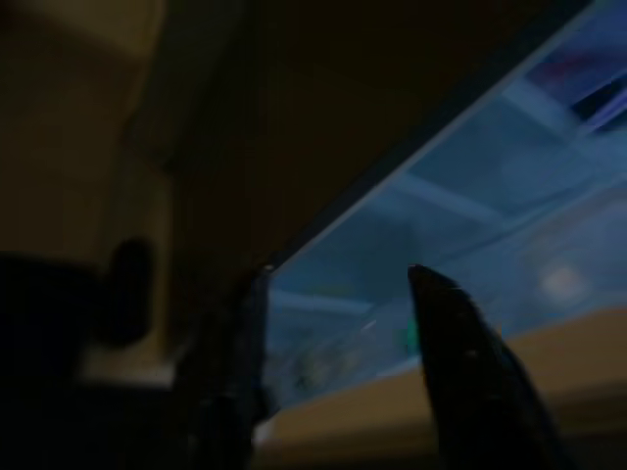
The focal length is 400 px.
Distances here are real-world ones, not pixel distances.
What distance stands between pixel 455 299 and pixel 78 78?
1061 millimetres

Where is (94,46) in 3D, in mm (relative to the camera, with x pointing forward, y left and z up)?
(971, 538, 460)

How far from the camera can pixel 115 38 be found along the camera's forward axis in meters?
1.024

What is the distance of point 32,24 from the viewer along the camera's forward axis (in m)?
0.904

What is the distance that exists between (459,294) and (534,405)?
3.1cm

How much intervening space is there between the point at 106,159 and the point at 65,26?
0.370 meters

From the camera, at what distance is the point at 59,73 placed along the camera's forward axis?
0.888 meters

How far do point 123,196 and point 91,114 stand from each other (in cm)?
21.1

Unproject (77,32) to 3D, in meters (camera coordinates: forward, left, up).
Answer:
(0.961, 0.572, 0.489)

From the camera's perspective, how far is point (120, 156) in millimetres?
878

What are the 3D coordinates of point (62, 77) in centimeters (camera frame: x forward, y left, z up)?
(88.6, 56.3, 35.0)

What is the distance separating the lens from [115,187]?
0.849m

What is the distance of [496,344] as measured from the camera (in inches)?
3.11

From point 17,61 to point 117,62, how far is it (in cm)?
20.6

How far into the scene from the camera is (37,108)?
2.768 ft

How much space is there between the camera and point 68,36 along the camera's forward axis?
941mm

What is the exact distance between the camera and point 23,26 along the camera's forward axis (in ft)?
2.923

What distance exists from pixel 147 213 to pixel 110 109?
0.908 feet
